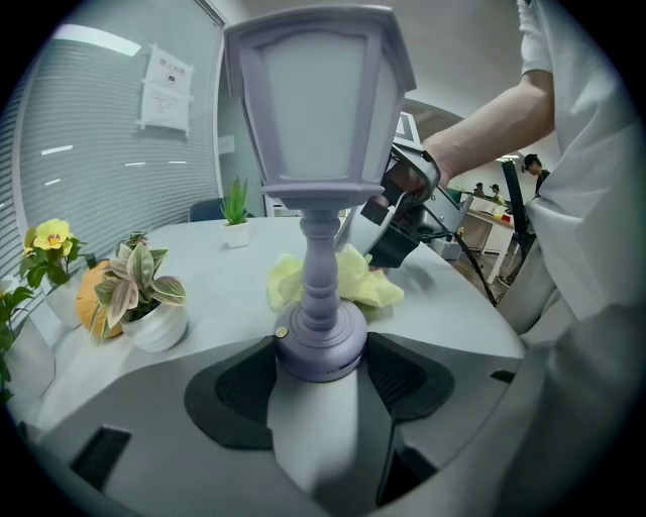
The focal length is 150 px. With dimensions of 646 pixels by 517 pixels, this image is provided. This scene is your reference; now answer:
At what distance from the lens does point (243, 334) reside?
11.6cm

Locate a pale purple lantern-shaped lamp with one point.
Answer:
(320, 112)

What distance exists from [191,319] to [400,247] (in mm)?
244

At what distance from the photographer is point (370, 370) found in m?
0.085

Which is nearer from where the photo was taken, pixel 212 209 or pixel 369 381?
pixel 369 381

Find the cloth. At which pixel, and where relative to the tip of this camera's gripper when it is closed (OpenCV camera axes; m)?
[355, 282], offset (0.018, -0.035, 0.010)

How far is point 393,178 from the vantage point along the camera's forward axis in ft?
0.395

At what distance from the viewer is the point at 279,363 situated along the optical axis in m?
0.109

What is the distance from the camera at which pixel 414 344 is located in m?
0.066

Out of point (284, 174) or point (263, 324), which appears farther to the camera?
point (263, 324)

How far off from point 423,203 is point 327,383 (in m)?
0.168

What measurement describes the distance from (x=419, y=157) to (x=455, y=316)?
165 millimetres

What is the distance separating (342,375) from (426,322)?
0.327ft

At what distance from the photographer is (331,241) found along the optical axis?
2.69 inches

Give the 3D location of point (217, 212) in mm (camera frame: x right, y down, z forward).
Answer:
(-608, -273, 752)

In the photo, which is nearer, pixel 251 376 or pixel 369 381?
pixel 251 376

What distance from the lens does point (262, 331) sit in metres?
0.121

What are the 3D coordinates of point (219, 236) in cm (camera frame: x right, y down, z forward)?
(-26.3, -5.9, 34.1)

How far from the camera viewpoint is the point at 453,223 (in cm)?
12.0
